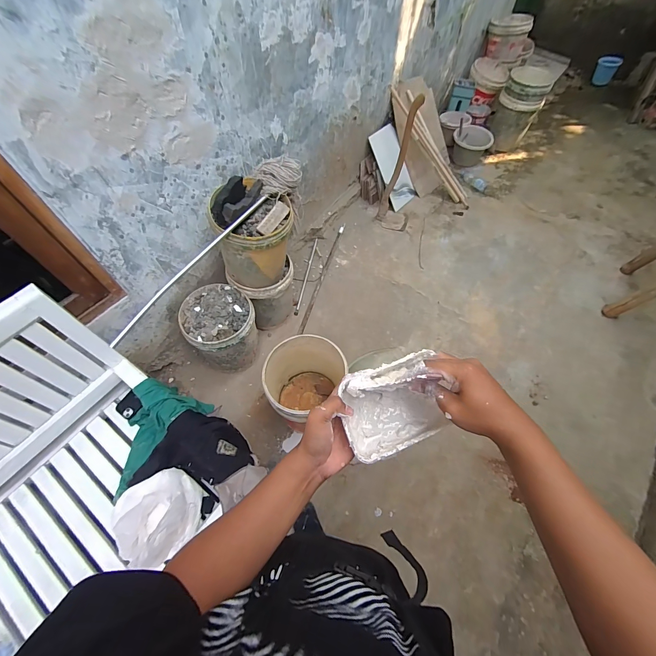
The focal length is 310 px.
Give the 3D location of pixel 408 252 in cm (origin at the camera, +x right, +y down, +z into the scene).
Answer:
(55.1, -52.2, 215.2)

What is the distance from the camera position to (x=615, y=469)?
1446 mm

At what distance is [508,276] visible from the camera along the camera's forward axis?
2058 millimetres

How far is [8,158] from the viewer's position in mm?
778

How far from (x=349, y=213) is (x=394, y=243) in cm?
42.8

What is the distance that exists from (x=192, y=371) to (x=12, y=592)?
95.4 cm

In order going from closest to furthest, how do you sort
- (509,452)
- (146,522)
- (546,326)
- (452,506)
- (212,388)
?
(509,452) → (146,522) → (452,506) → (212,388) → (546,326)

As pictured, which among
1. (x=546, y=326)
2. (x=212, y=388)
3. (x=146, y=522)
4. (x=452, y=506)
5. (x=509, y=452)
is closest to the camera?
(x=509, y=452)

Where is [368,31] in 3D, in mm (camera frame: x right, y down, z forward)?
(211, -1546, 1631)

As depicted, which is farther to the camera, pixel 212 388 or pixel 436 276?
pixel 436 276

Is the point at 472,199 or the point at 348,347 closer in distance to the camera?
the point at 348,347

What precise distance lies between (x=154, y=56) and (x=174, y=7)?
0.143m

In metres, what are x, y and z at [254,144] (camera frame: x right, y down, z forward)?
(-0.326, -0.810, 1.385)

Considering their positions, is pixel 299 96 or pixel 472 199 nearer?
pixel 299 96

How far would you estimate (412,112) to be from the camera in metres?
1.715

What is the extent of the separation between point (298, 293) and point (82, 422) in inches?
47.77

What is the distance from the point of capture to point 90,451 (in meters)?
1.131

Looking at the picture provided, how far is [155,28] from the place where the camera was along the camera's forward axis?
884 mm

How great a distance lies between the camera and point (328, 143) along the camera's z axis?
183.9 cm

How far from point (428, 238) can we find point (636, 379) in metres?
1.399

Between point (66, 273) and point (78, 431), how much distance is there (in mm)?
547

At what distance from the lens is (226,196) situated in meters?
1.060

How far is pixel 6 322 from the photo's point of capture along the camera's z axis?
31.55 inches
